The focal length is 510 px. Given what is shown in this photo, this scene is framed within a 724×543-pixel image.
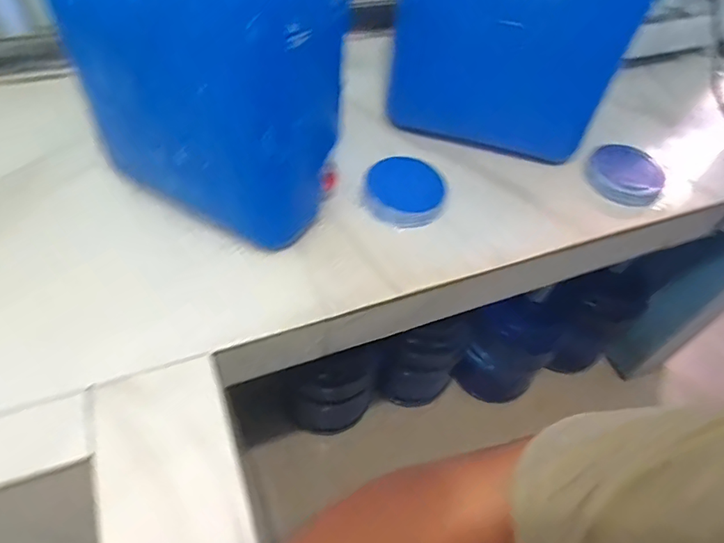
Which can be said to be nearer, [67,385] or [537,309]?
[67,385]

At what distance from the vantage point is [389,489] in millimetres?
306

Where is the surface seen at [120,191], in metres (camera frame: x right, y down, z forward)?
(-0.309, -0.102, 0.645)

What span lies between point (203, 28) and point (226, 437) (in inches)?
15.23

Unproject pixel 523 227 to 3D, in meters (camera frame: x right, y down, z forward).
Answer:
(0.235, -0.065, 0.735)

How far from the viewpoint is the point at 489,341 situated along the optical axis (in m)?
1.295

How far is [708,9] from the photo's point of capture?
92.0 cm

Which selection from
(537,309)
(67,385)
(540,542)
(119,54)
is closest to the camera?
(540,542)

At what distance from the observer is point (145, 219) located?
25.17 inches

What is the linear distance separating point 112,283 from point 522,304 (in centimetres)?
96.4

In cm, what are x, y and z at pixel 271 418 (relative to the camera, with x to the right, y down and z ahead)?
(-24.7, 40.0, 137.6)

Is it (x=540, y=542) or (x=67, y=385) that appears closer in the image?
(x=540, y=542)

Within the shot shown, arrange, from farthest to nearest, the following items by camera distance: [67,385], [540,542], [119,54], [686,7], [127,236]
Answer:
[686,7] > [127,236] > [67,385] > [119,54] > [540,542]

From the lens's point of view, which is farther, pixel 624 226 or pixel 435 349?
pixel 435 349

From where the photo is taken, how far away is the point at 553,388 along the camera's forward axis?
1617mm

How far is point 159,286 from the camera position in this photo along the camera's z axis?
0.632 metres

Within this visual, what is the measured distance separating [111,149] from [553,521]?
647mm

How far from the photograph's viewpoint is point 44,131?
0.785m

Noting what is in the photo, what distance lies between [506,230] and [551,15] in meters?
0.318

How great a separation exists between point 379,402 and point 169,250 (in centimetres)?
90.5

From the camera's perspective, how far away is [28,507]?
0.710 m

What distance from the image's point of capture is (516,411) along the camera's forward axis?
1661mm

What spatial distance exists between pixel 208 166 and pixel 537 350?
953 mm
